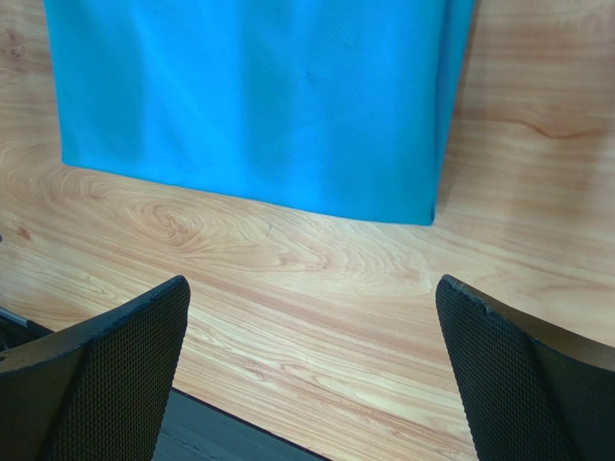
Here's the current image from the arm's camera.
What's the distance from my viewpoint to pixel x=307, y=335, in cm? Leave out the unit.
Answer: 26.2
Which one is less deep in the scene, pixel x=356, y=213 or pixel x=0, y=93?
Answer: pixel x=356, y=213
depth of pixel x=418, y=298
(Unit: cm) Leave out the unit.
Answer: 21.3
